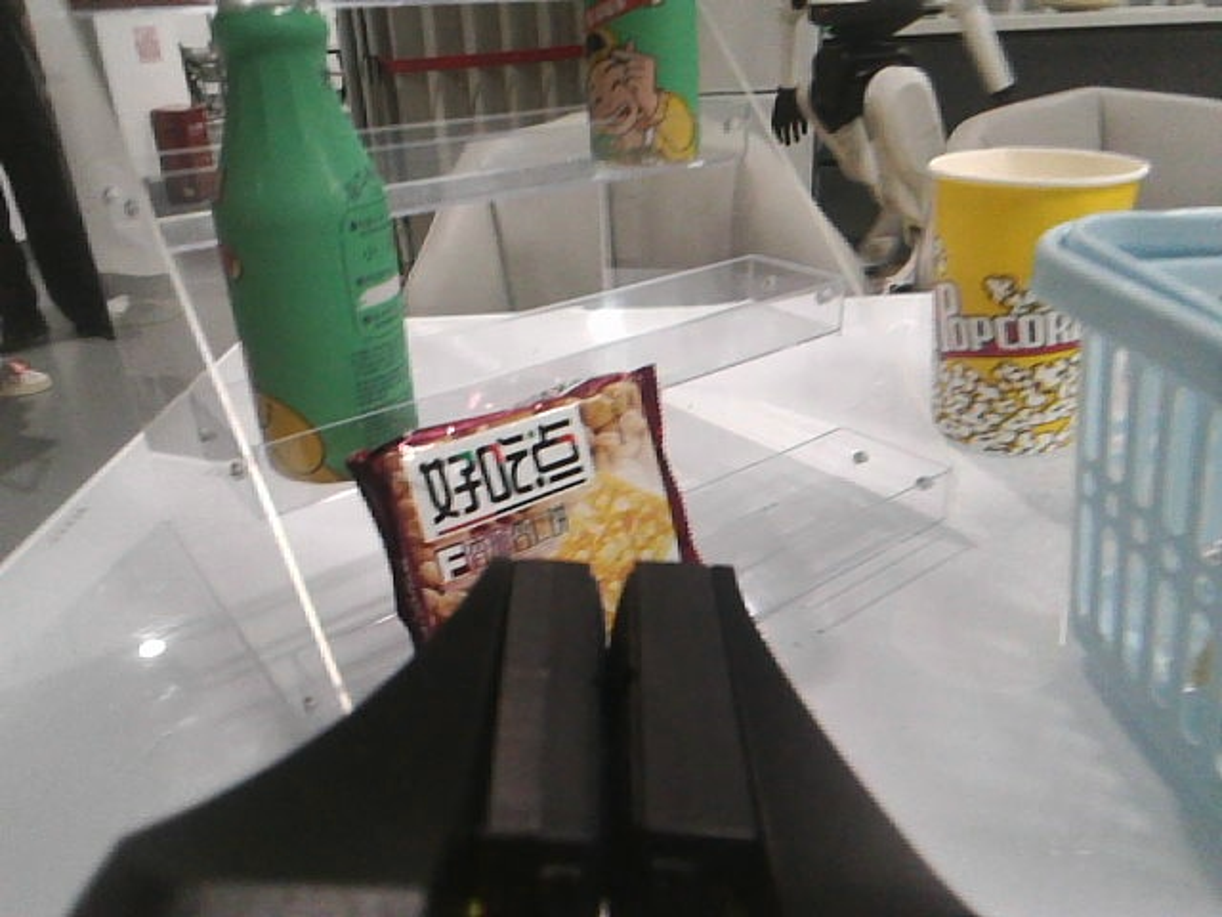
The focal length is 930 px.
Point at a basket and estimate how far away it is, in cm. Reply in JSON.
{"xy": [1135, 276], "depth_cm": 30.7}
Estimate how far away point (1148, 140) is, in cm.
104.6
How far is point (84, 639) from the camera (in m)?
0.466
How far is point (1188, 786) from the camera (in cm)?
33.5
